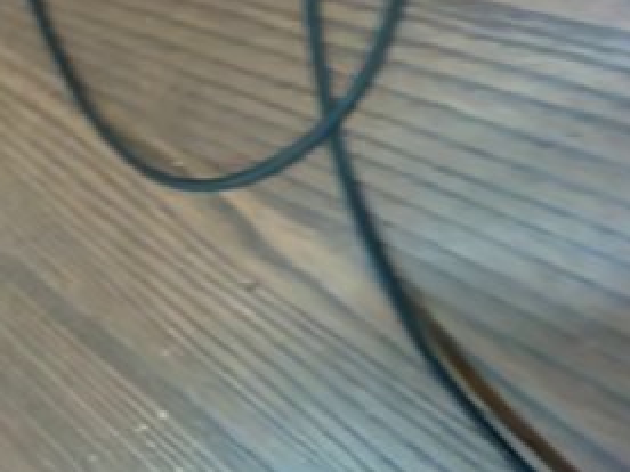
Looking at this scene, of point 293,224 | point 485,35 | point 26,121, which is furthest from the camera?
point 26,121

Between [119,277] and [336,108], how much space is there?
0.10 m

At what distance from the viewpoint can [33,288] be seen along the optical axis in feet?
0.91

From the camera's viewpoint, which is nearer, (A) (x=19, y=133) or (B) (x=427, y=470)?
(B) (x=427, y=470)

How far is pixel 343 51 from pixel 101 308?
4.94 inches

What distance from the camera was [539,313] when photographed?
20.6 cm

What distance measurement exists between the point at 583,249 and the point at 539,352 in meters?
0.03

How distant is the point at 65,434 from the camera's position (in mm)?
274

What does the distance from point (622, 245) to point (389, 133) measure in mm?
68

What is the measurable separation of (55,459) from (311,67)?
0.18 meters

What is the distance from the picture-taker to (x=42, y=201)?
27.6 cm

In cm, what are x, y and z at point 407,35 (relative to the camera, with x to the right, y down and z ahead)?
(2.5, -5.7, 21.7)

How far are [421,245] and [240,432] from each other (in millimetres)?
87

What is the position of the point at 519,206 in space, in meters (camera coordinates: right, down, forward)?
(0.053, -0.008, 0.207)

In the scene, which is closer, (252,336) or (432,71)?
(432,71)

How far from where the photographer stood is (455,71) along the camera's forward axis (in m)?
0.21

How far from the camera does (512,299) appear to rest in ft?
0.68

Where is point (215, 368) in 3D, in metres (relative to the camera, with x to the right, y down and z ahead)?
(-0.034, 0.044, 0.246)

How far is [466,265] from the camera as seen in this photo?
21.3 cm

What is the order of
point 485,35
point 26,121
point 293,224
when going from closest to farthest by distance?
point 485,35
point 293,224
point 26,121

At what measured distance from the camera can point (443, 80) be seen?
214 mm

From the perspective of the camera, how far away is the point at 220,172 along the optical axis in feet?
0.80
